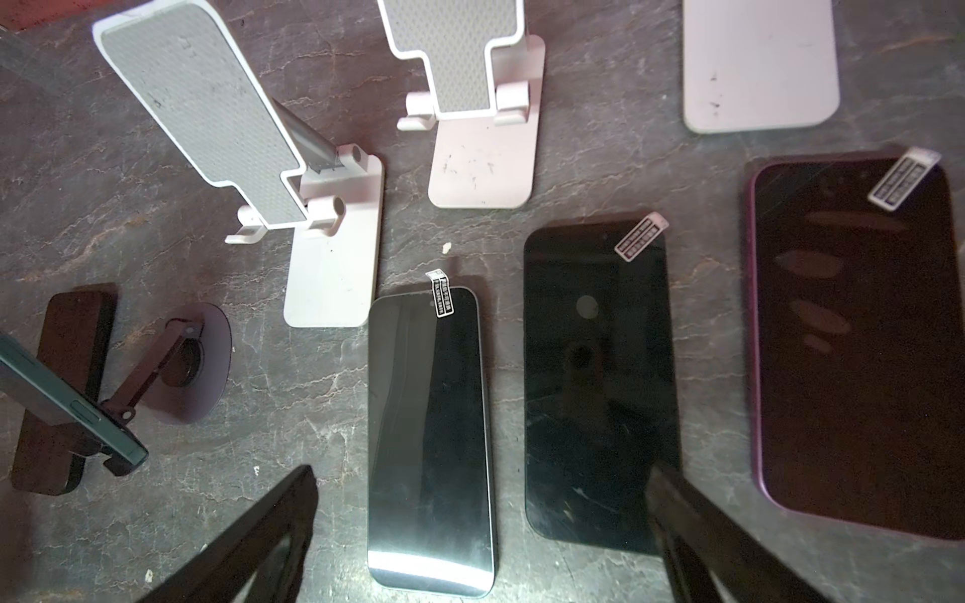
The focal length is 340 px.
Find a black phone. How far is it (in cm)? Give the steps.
Location: (598, 335)
Opposite edges: (524, 388), (675, 387)
Size in pixels = sqrt((675 - 524)^2 + (388 - 387)^2) = 151 px
True size: about 7.1 cm
Depth = focal length * true size / size in pixels = 340 * 7.1 / 151 = 16.0 cm
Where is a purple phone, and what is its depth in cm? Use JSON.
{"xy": [856, 292], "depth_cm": 14.6}
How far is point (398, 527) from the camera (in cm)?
18.2
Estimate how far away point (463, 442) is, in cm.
18.0
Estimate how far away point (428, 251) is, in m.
0.218
